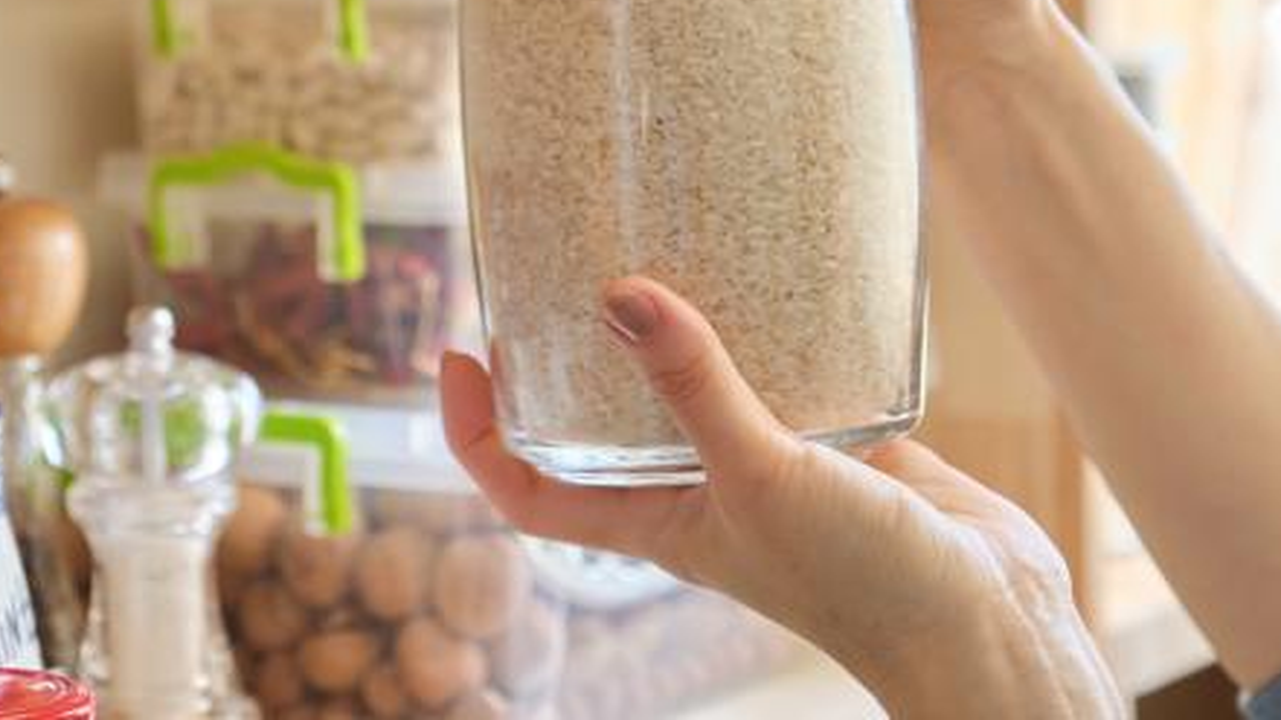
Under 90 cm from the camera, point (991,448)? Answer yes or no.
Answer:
No.
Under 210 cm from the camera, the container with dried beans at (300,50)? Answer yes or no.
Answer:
Yes.
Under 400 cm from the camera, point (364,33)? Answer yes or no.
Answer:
Yes.
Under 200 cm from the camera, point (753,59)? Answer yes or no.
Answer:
Yes.
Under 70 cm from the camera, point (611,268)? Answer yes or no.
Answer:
No.
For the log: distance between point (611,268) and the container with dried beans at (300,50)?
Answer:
About 0.365 m, straight-line.
